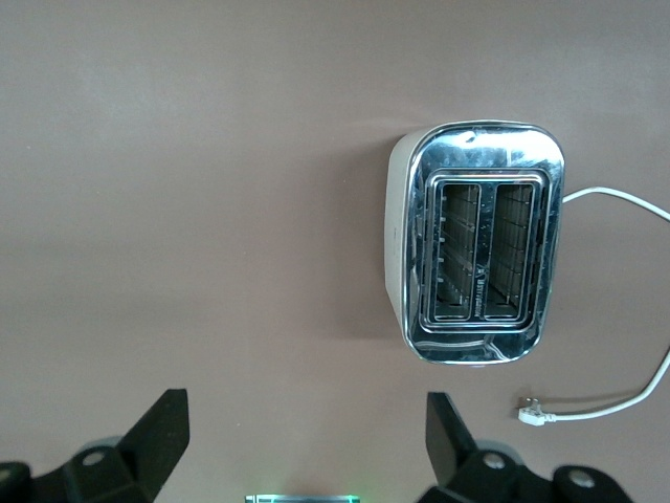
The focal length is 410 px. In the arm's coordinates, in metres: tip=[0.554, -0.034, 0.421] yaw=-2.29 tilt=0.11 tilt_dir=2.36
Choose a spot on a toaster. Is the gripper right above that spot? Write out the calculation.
Toaster: pixel (475, 241)
Where the gripper would land: (328, 229)
Error right in the image ≈ 0.148 m
Error up in the image ≈ 0.016 m (measured parallel to the ground, though from here the point appears below the landing spot)
Image right, in the arm's axes = (cos(yaw), sin(yaw)) = (cos(-2.29), sin(-2.29)) = (-0.659, -0.752)
Image up, in the arm's axes = (-sin(yaw), cos(yaw)) = (0.752, -0.659)
Move = error right × image right + error up × image up = 0.148 × (-0.659, -0.752) + 0.016 × (0.752, -0.659) = (-0.085, -0.122) m
Target = tip + move = (0.554, -0.034) + (-0.085, -0.122) = (0.469, -0.156) m
Length of the move = √((-0.085)² + (-0.122)²) = 0.149 m
Lined up (within 0.02 m)? 0.149 ≥ 0.02, so no
